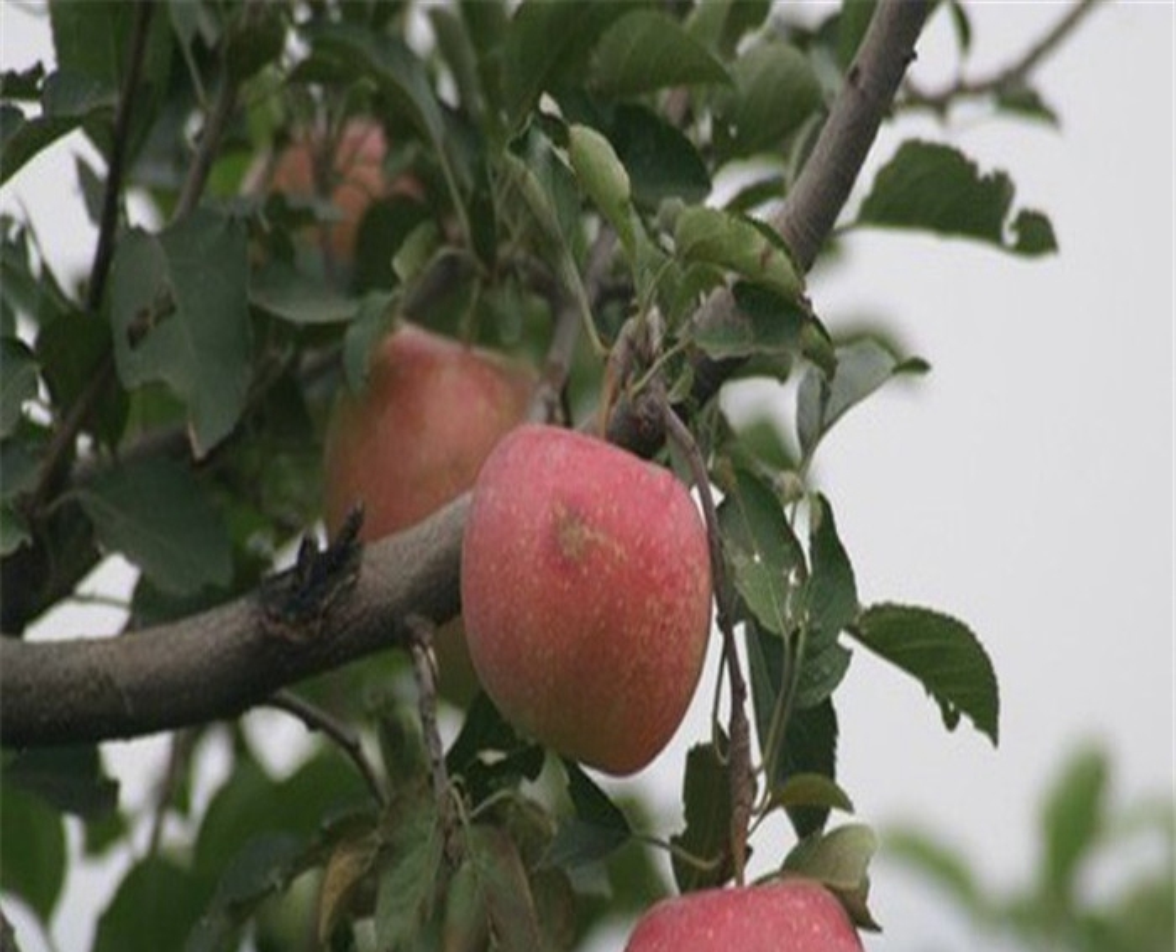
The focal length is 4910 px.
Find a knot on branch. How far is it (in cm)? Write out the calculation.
Location: (313, 583)
Opposite edges: (273, 635), (362, 507)
Apparent size = sqrt((362 - 273)^2 + (635 - 507)^2) = 156 px
True size: about 3.4 cm
Depth = focal length * true size / apparent size = 4910 * 3.4 / 156 = 107.0 cm
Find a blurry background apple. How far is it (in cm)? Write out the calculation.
Location: (419, 444)
Opposite edges: (432, 333), (442, 689)
Apparent size = sqrt((442 - 432)^2 + (689 - 333)^2) = 356 px
True size: about 8.8 cm
Depth = focal length * true size / apparent size = 4910 * 8.8 / 356 = 121.4 cm
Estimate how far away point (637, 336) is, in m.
1.02
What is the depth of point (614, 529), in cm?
98.9
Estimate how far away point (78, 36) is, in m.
1.22
